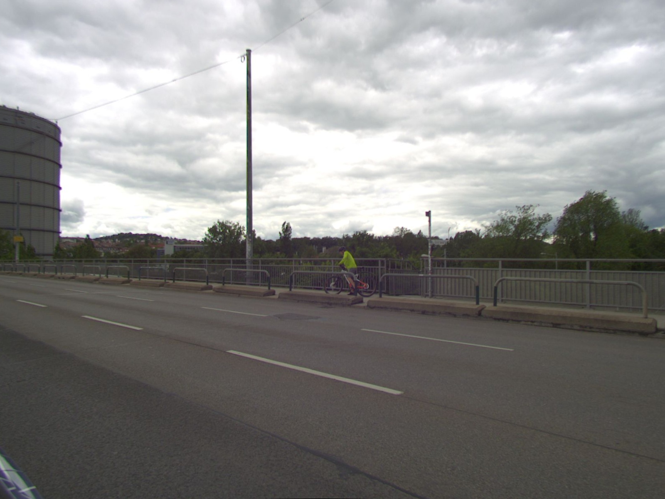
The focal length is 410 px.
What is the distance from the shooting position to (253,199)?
70.5 ft

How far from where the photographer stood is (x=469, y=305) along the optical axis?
12.5 meters

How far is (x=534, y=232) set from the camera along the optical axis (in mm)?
53360

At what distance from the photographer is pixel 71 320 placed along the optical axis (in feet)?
30.2

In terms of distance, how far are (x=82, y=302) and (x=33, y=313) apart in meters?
2.90

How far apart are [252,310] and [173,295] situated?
6.83 meters

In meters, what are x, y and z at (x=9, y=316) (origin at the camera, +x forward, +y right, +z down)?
(9.93, -7.88, 1.58)

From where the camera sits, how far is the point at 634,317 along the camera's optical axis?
9977mm

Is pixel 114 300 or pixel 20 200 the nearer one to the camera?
pixel 114 300

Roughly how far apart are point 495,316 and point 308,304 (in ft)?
19.6

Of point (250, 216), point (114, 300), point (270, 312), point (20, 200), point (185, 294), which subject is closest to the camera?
point (270, 312)

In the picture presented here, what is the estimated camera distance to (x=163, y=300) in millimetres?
14616

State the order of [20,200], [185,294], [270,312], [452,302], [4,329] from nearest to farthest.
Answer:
1. [4,329]
2. [270,312]
3. [452,302]
4. [185,294]
5. [20,200]

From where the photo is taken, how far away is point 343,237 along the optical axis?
30801 mm

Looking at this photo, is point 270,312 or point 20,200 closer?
point 270,312

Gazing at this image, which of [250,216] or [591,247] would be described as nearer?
[250,216]

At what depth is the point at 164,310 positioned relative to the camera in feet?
37.7

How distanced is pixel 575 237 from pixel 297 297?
2059 inches

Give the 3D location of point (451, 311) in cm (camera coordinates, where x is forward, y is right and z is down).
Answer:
(1056, 301, 153)

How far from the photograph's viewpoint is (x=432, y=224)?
14156 millimetres

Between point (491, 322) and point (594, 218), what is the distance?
5370 centimetres

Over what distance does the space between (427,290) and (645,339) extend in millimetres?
7001

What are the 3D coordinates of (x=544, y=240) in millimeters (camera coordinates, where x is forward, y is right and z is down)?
(52294, 26351, -1046)
